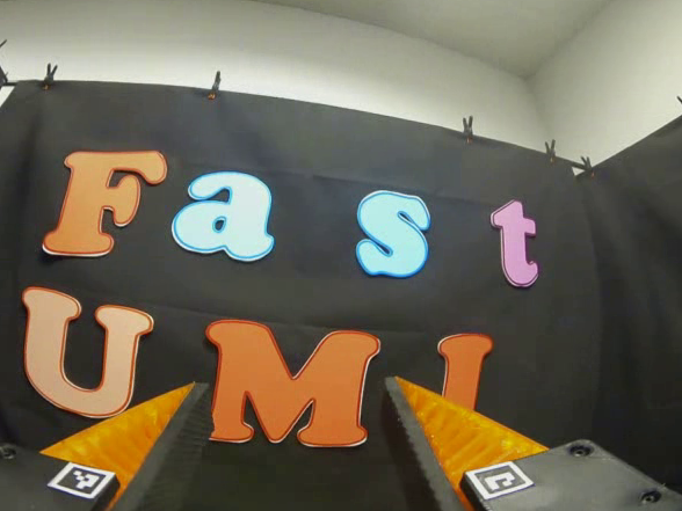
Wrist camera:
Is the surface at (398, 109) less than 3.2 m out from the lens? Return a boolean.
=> True
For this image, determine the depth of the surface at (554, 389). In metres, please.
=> 0.84
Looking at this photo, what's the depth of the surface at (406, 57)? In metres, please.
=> 1.95
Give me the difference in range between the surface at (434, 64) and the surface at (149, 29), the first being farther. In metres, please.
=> 0.55
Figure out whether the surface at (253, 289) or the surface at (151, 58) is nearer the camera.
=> surface at (253, 289)
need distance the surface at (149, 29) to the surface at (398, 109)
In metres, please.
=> 1.48
